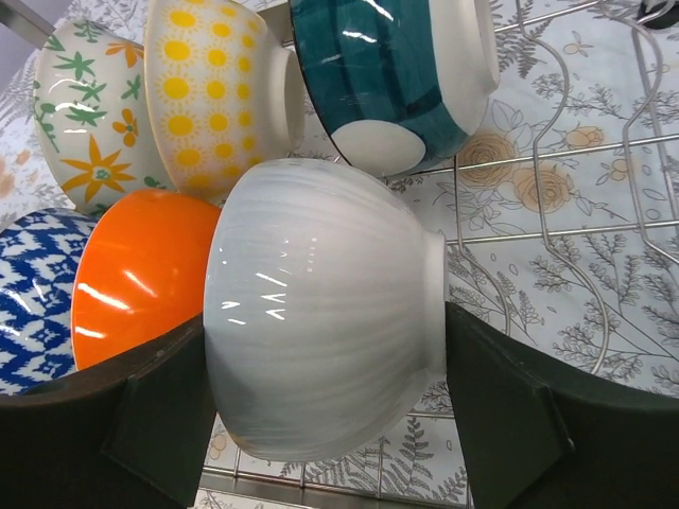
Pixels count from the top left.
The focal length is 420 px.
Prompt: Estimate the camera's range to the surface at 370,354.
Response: 123 mm.

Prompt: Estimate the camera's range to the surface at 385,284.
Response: 126 mm.

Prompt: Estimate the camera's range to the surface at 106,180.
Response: 234 mm.

